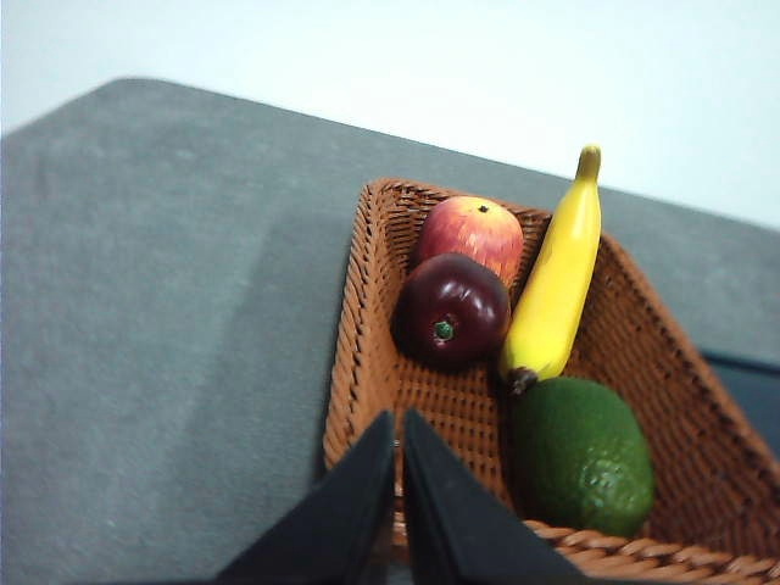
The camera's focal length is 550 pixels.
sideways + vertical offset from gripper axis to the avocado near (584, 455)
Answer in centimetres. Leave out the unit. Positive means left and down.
(-7.4, +6.9)
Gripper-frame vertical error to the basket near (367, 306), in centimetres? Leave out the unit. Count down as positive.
+2.5
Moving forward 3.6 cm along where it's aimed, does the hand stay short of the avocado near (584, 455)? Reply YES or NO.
YES
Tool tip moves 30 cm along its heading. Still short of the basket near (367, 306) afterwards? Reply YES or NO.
NO
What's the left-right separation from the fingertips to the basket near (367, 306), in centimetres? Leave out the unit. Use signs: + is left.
+1.6
